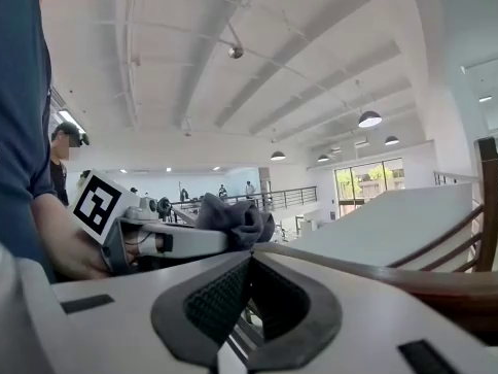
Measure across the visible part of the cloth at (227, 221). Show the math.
Real size ≈ 10.2 cm
Opposite edges: (199, 214), (273, 233)
Size in the image = √((273 − 199)² + (233 − 214)²) = 76 px
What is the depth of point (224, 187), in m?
5.784
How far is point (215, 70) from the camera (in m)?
2.895
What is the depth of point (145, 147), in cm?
431.0
